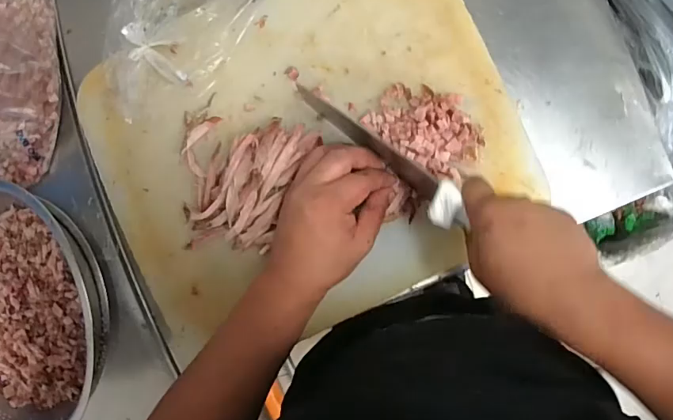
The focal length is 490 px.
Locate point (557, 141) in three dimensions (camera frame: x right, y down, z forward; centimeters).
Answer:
(22.2, -7.6, 46.0)

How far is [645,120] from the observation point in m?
0.464

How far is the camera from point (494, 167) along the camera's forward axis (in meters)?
0.435

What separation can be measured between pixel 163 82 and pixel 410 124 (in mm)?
236

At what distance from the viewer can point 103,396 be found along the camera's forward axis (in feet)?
1.569

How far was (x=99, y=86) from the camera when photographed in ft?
1.454

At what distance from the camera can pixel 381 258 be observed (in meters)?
0.430

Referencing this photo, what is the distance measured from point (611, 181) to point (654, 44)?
0.171 m

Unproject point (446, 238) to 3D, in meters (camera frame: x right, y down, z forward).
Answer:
(0.103, 0.026, 0.450)

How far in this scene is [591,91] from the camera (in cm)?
46.5

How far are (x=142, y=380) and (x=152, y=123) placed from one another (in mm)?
270

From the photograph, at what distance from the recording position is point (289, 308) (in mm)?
367

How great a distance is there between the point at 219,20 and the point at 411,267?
0.302 metres

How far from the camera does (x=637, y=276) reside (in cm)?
123.3

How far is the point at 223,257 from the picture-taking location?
1.437 feet

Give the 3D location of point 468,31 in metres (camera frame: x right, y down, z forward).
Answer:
(0.121, -0.177, 0.439)
